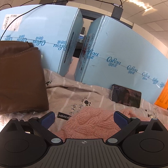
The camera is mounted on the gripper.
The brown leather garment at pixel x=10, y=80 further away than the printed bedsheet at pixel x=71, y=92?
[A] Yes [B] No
[B] No
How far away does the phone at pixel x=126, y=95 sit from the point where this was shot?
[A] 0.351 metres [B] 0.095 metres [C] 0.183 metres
[A] 0.351 metres
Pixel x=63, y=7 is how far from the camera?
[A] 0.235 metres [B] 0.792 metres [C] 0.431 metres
[A] 0.235 metres
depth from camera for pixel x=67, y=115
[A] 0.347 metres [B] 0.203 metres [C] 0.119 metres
[B] 0.203 metres
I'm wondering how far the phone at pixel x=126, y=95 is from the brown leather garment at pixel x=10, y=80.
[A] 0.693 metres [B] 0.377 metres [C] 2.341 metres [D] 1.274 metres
[B] 0.377 metres
